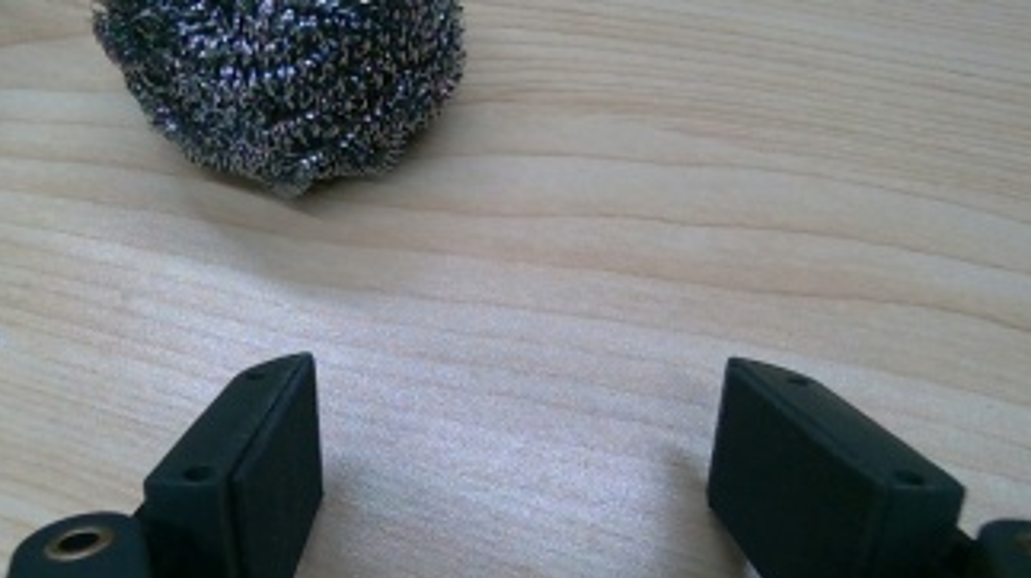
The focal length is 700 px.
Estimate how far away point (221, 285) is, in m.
0.127
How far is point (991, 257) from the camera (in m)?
0.133
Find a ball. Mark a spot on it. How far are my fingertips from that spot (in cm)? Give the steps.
Where the fingertips would meet: pixel (516, 423), depth ≈ 11.2 cm
Ball: pixel (279, 81), depth ≈ 11.2 cm
Forward = object depth - fingertip depth = 11.2 - 11.2 = 0.0 cm
Right of the fingertips ≈ -3.8 cm
Down from the fingertips ≈ -5.5 cm
Straight-line distance = √(forward² + right² + down²) = √(0.0² + (-3.8)² + (-5.5)²) = 6.7 cm
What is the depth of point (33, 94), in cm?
15.1
